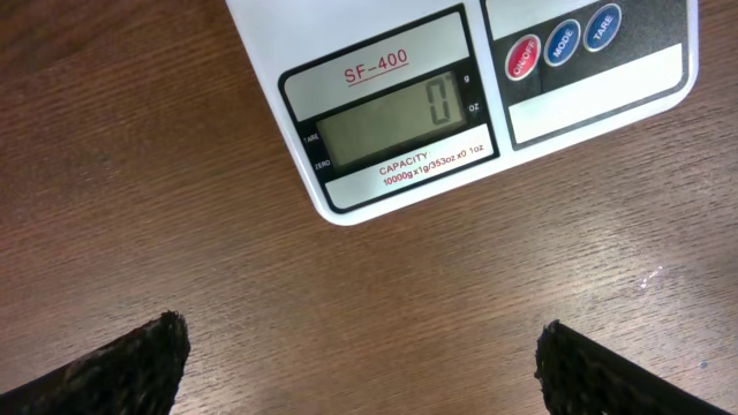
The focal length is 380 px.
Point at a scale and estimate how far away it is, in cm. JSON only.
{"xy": [429, 91], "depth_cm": 13.4}
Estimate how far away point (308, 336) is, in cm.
17.7
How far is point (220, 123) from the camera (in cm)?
15.3
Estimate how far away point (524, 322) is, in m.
0.177
